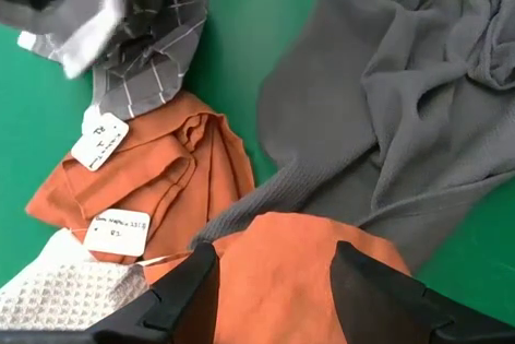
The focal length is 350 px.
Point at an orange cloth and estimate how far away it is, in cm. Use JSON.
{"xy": [176, 174], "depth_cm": 29.6}
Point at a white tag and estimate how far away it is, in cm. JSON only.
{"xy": [98, 142], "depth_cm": 30.9}
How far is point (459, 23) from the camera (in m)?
0.307
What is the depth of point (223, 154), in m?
0.302
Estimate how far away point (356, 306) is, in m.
0.086
